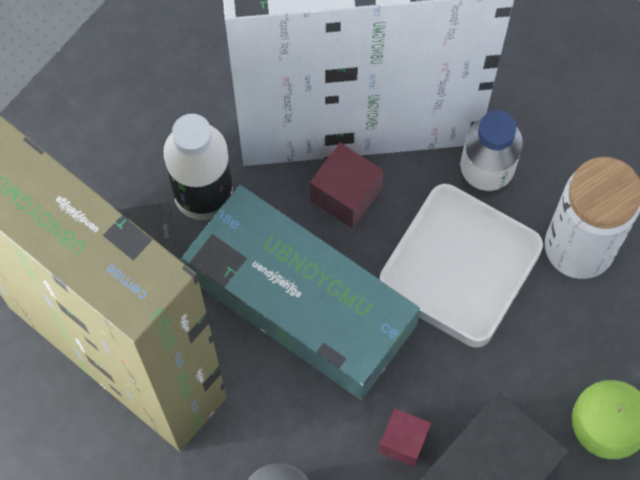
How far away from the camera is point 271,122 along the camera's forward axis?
1.241 m

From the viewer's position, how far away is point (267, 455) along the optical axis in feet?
4.057

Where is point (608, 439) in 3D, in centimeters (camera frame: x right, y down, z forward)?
(22.4, 15.5, 119.0)

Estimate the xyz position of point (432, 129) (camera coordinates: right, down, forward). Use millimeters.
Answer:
(95, -93, 1287)

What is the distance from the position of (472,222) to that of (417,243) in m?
0.051

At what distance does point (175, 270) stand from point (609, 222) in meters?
0.377

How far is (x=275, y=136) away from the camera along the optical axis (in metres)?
1.268

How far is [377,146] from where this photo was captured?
51.56 inches

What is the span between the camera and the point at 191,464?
123.4 cm

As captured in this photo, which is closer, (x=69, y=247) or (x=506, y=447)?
(x=69, y=247)

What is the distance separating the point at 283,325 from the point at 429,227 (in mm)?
165

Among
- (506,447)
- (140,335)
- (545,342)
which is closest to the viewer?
(140,335)

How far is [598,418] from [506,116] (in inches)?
9.90

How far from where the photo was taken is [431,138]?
4.280 ft

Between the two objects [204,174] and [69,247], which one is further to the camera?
[204,174]

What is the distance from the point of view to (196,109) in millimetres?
1340

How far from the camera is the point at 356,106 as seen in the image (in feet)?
4.029
